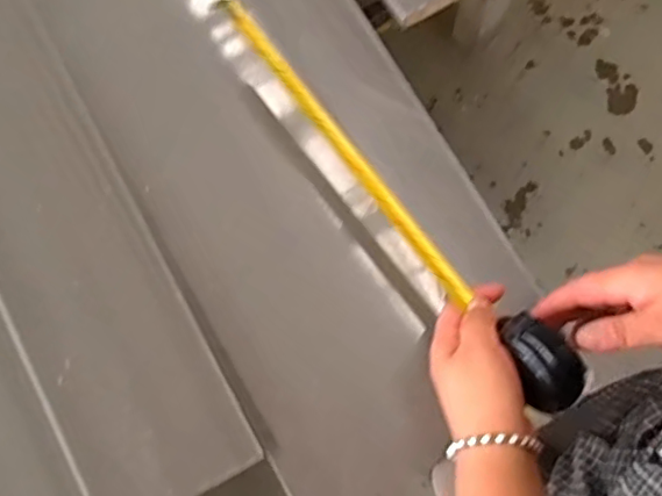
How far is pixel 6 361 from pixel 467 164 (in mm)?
1120

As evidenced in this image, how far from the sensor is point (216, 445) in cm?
53.2

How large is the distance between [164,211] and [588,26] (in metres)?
1.33

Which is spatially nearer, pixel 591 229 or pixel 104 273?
pixel 104 273

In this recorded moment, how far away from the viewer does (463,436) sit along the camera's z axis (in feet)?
1.39

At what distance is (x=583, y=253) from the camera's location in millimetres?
1412

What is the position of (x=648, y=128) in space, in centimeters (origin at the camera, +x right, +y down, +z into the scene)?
(70.4, -26.3, 149.9)

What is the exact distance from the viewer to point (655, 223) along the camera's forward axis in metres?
1.41

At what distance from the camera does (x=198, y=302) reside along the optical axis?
56.7cm

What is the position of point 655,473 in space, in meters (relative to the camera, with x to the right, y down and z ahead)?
(0.144, 0.100, 0.290)

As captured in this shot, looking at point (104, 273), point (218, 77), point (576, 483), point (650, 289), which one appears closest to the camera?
point (650, 289)

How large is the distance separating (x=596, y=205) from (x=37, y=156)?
3.859 ft

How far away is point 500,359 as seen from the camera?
17.34 inches

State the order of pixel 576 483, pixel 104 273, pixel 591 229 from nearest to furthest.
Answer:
1. pixel 576 483
2. pixel 104 273
3. pixel 591 229

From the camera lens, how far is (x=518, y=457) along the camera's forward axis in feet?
1.34

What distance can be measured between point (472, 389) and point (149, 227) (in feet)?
1.04

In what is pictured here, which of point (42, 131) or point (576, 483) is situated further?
point (42, 131)

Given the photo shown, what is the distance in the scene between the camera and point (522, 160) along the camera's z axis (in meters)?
1.47

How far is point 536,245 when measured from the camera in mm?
1423

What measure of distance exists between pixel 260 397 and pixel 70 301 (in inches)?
7.10

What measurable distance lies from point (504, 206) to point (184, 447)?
1073 mm

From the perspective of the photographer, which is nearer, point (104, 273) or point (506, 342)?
point (506, 342)

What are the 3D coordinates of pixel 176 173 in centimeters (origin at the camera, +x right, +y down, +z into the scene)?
(-13.8, -6.5, 60.1)
